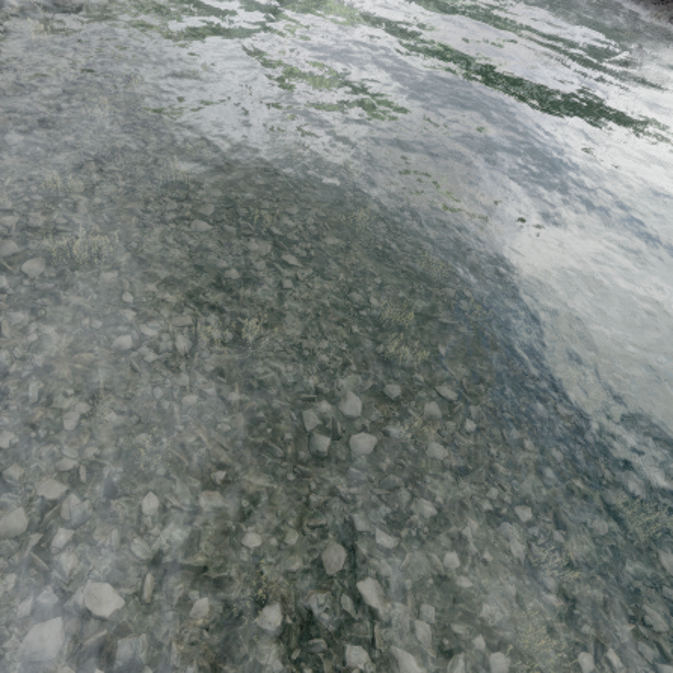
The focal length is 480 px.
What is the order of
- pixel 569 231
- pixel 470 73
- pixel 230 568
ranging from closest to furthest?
pixel 230 568 → pixel 569 231 → pixel 470 73

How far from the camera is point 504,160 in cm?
948

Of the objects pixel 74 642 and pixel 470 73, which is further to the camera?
pixel 470 73

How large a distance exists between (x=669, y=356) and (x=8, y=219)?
8088 millimetres

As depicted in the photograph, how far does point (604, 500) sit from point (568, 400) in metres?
1.11

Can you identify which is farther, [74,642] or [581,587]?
[581,587]

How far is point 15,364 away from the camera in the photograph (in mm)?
3914

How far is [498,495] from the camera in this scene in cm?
459

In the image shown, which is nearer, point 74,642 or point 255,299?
point 74,642

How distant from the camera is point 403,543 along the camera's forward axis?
4029 millimetres

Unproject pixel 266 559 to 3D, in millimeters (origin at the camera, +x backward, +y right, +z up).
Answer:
(-3623, -537, -1629)

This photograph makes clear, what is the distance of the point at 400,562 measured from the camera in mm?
3880

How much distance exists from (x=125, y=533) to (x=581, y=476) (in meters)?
4.15

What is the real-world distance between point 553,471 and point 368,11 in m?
14.8

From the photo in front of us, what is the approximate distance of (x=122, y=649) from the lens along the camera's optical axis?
2954mm

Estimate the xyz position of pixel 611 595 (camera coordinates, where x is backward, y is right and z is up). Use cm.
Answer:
(-428, 218, -206)

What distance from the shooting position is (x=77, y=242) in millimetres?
4811

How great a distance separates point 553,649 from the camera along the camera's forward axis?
384 centimetres

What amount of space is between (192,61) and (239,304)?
6539 mm

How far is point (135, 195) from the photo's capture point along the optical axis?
19.1 ft

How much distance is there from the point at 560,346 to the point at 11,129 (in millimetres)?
7606

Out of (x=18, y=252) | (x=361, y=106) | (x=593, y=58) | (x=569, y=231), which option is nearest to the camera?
(x=18, y=252)

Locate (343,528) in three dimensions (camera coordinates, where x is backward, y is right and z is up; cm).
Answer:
(-396, 3, -151)
